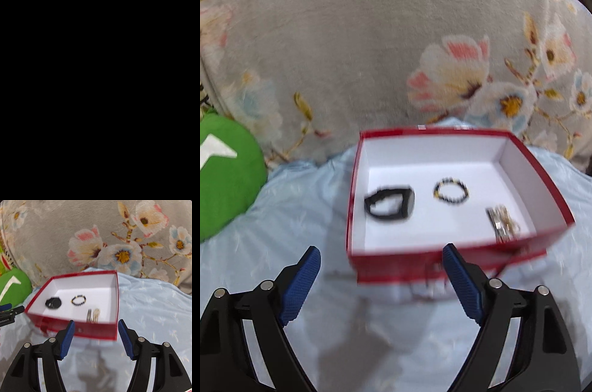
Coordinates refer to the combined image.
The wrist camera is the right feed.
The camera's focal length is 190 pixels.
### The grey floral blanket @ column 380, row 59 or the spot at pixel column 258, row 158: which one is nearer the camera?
The grey floral blanket @ column 380, row 59.

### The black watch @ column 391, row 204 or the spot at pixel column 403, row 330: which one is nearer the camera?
The spot at pixel column 403, row 330.

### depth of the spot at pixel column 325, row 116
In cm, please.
34.1 centimetres.

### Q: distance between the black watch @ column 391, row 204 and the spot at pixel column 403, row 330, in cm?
20.4 centimetres.

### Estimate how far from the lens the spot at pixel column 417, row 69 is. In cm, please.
28.8 centimetres.

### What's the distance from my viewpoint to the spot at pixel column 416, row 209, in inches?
12.2 inches.

